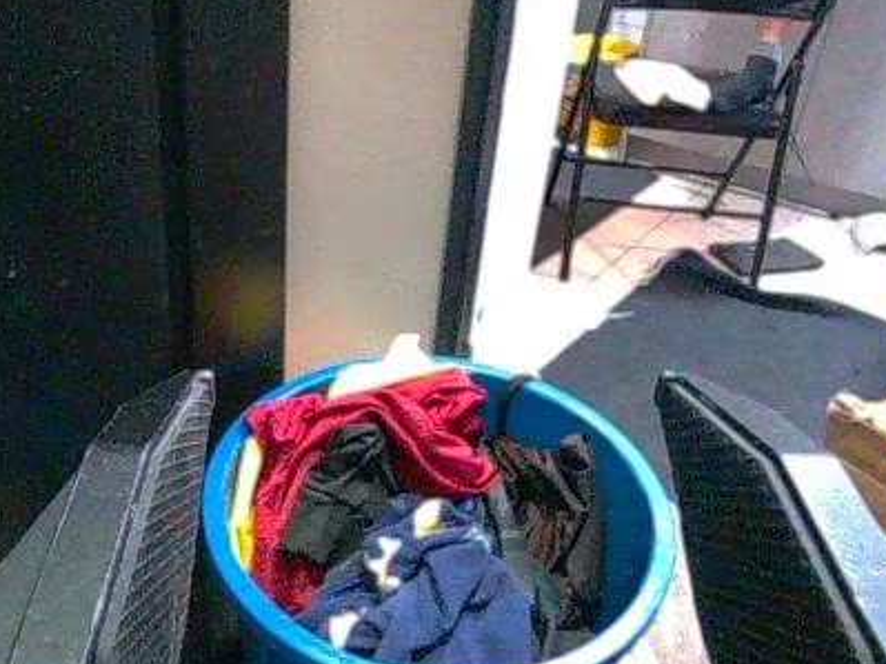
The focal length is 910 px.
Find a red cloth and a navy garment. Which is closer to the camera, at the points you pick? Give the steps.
Red cloth: at (427, 416), depth ≈ 63.9 cm
Navy garment: at (427, 602), depth ≈ 55.1 cm
Compare the depths: 55.1 < 63.9
Answer: navy garment
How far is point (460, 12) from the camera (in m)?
1.224
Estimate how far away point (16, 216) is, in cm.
44.3
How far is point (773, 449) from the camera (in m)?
0.087
